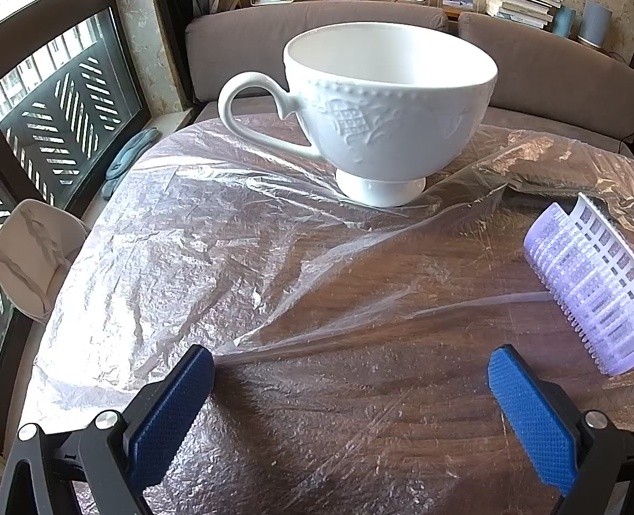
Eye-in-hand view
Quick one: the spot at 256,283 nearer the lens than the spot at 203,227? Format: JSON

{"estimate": true}

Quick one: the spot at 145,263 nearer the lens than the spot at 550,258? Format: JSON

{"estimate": false}

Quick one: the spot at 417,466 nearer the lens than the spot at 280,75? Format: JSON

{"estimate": true}

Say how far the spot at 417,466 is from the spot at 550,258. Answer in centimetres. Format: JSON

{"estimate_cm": 9.5}

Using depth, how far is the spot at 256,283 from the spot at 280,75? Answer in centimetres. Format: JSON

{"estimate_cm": 113.9}

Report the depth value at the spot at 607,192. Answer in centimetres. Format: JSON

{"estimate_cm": 14.8}

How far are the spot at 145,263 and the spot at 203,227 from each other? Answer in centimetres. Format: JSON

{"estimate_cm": 3.3}

